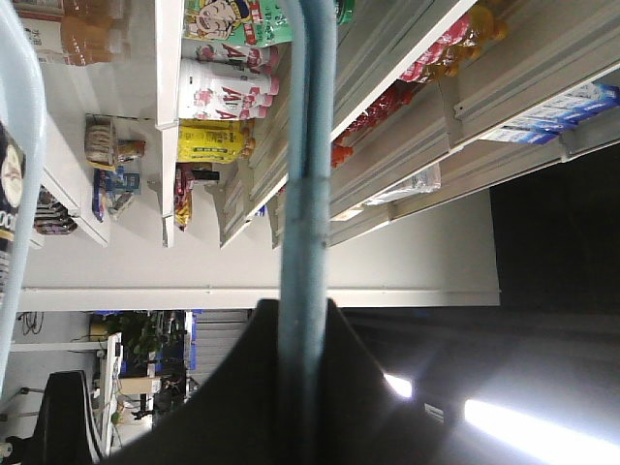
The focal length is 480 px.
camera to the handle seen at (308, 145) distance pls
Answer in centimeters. 9.2
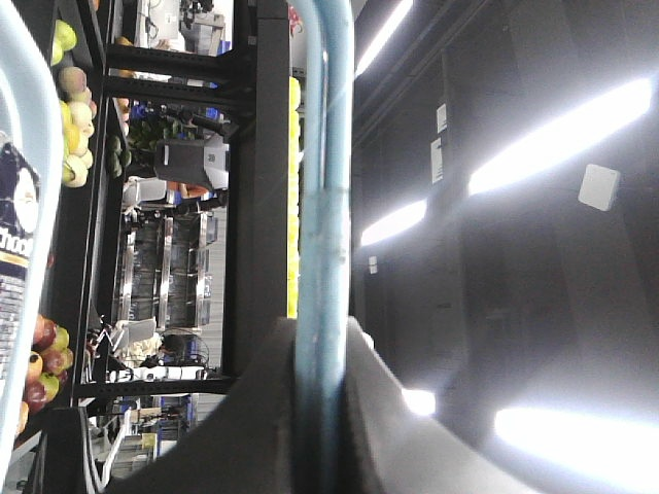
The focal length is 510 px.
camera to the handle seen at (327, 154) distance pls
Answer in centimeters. 10.2
